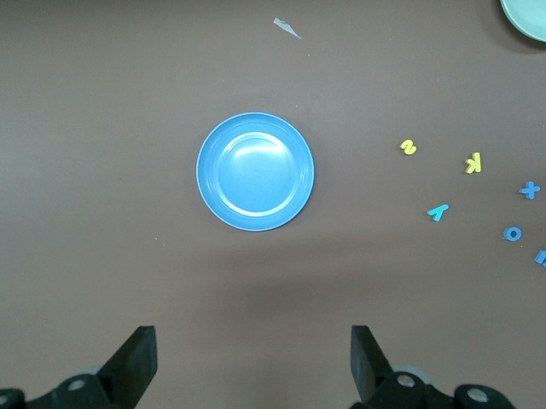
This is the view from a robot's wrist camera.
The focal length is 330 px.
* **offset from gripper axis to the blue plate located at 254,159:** Left: 3 cm and up: 11 cm
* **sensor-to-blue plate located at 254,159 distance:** 57 cm
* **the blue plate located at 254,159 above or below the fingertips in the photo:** Above
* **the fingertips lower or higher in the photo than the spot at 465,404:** Higher
